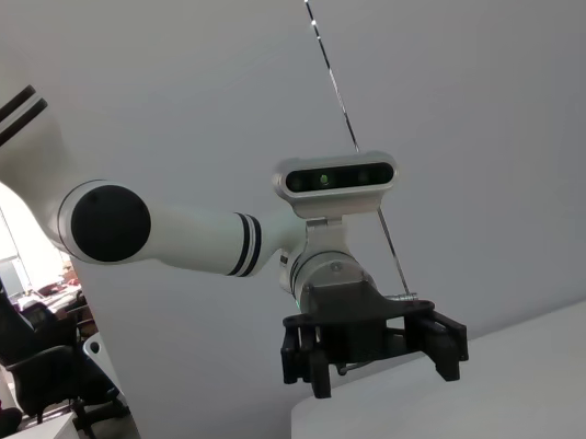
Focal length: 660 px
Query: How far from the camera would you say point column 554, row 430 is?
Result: Approximately 580 mm.
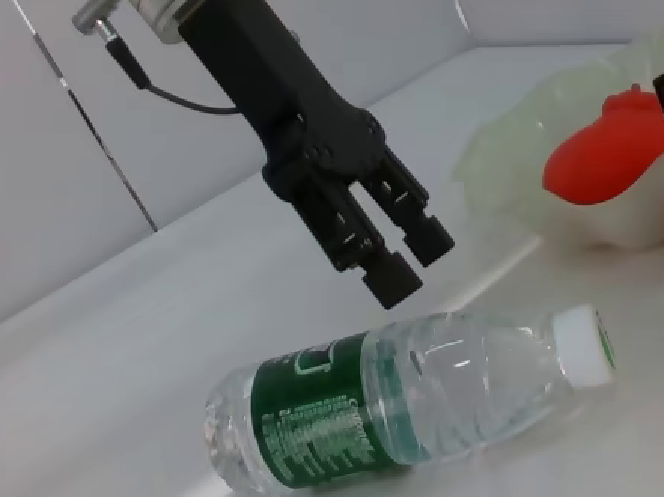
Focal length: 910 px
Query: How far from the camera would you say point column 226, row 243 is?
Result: Approximately 795 mm.
